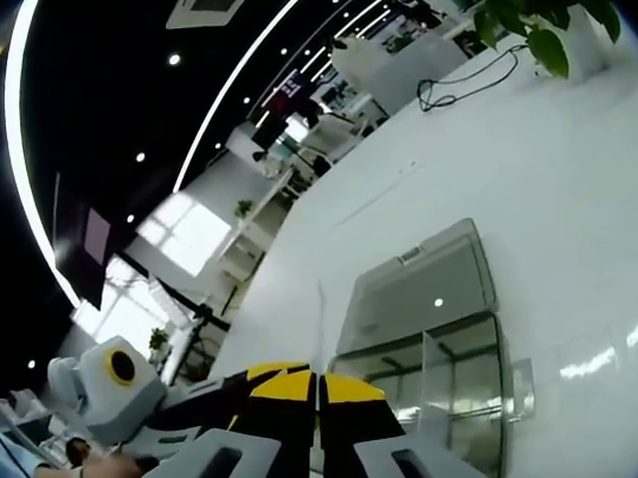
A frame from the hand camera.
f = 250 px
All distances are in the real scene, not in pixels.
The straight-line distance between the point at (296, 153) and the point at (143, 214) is 3.64 m.
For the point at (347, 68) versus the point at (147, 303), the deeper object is the point at (147, 303).
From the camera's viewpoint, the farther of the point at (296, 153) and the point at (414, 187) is the point at (296, 153).
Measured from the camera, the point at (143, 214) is 4.51 m away.
